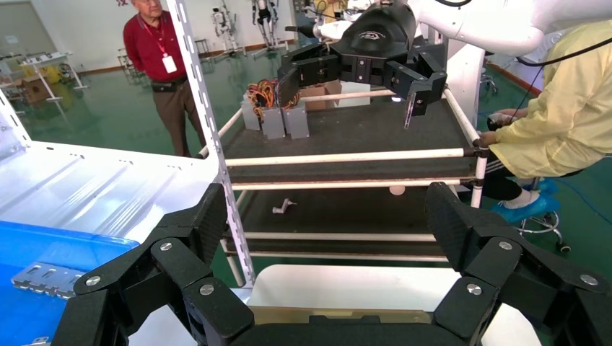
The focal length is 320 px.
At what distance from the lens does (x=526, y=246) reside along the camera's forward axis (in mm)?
104

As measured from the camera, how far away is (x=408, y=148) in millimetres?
1209

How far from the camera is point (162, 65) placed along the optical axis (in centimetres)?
243.0

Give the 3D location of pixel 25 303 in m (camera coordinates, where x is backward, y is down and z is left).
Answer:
(-0.396, 0.162, 0.357)

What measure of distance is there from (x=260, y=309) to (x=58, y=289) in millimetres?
363

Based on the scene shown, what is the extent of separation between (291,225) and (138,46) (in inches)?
80.41

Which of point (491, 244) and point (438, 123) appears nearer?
point (491, 244)

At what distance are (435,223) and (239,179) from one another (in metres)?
1.132

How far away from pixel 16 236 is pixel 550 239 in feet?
7.772

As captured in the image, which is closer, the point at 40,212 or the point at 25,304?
the point at 25,304

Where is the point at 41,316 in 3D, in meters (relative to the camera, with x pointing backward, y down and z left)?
(-0.382, 0.172, 0.325)

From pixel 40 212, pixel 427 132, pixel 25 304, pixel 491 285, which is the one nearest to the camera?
pixel 491 285

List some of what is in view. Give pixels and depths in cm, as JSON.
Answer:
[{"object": "low cart", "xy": [347, 154], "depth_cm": 121.4}]

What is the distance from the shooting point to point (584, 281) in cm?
9.0

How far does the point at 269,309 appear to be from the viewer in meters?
0.651

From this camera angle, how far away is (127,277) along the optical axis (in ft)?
0.319

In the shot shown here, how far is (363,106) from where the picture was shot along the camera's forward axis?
1.691 m

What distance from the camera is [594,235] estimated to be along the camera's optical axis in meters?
1.906
